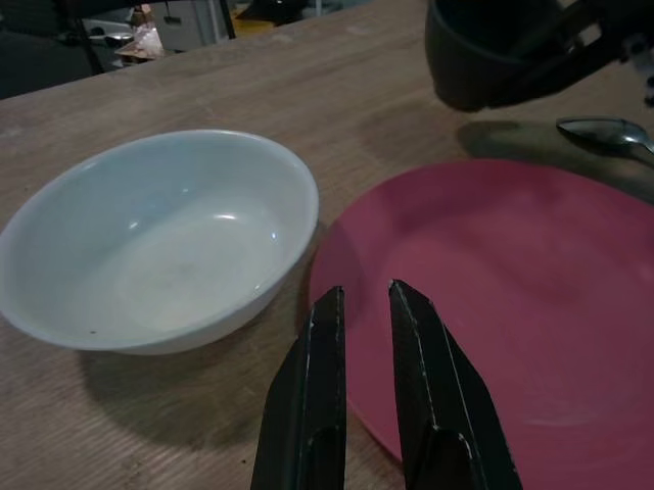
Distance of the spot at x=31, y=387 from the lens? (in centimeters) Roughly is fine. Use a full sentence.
The spot at x=31, y=387 lies at roughly 20 cm from the camera.
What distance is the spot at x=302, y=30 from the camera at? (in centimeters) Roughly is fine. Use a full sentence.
The spot at x=302, y=30 is at a depth of 53 cm.
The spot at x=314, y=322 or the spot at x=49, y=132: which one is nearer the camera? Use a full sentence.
In the comparison between the spot at x=314, y=322 and the spot at x=49, y=132, the closer to the camera is the spot at x=314, y=322.
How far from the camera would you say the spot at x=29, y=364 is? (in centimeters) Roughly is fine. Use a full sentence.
The z-distance from the camera to the spot at x=29, y=364 is 20 cm.
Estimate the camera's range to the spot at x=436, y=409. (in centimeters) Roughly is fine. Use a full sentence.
The range from the camera to the spot at x=436, y=409 is 7 cm.
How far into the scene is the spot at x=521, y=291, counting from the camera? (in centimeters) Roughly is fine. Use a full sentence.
As far as I can tell, the spot at x=521, y=291 is 22 cm from the camera.
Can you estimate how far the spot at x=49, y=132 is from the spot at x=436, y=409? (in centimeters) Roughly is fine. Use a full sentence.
The Euclidean distance from the spot at x=436, y=409 to the spot at x=49, y=132 measures 43 cm.
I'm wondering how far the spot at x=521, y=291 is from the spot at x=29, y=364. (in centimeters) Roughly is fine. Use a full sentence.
Going straight from the spot at x=29, y=364 to the spot at x=521, y=291 covers 25 cm.
